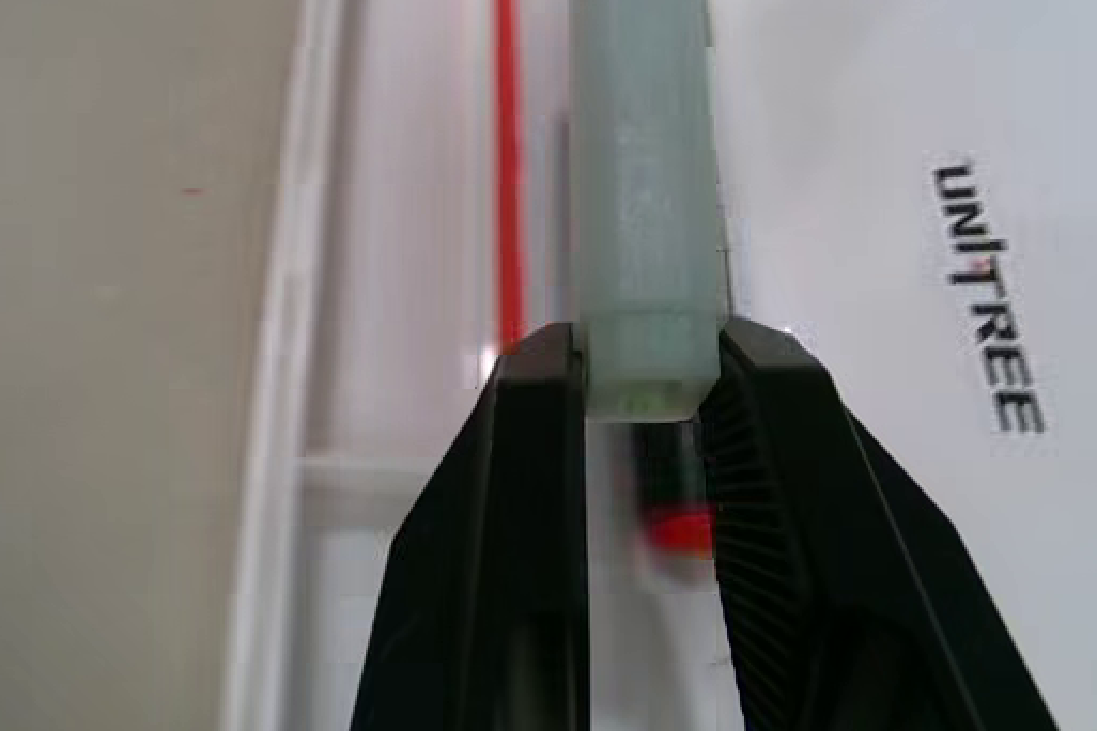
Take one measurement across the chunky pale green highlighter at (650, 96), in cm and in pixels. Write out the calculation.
True size ≈ 1.5 cm
Edges: (571, 99), (708, 95)
Apparent size = √((708 - 571)² + (99 - 95)²) = 137 px
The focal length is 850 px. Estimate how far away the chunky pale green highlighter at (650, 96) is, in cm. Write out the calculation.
Distance from the camera = focal length · true size / apparent size = 850 · 1.5 / 137 = 9.3 cm
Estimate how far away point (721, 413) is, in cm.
8.2
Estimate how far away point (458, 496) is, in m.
0.069
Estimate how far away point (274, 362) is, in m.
0.137
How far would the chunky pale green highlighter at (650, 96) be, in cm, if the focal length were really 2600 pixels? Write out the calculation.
Distance from the camera = focal length · true size / apparent size = 2600 · 1.5 / 137 = 28.5 cm
